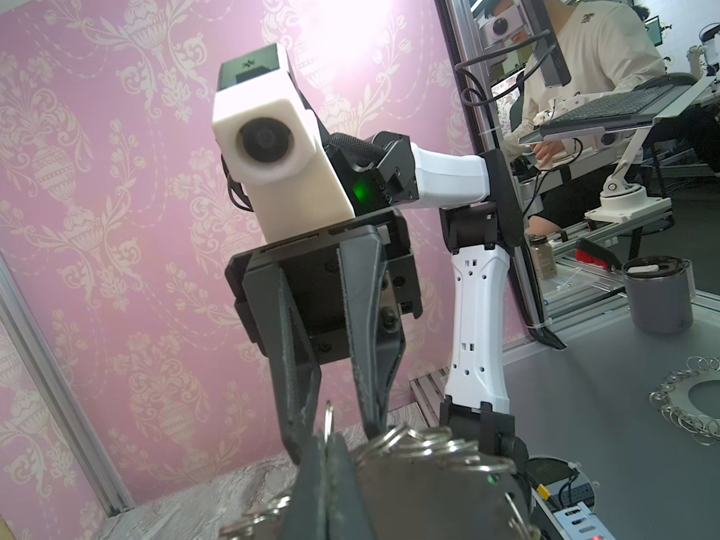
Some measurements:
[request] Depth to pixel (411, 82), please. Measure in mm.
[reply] Approximately 643 mm.
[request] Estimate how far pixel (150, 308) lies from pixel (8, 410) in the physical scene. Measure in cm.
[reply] 29.6 cm
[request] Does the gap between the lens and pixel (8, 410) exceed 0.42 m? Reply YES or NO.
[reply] YES.
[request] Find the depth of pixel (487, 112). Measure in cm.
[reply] Close to 63.7 cm.
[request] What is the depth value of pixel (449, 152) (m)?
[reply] It's 0.681 m away.
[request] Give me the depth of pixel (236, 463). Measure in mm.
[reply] 759 mm from the camera.
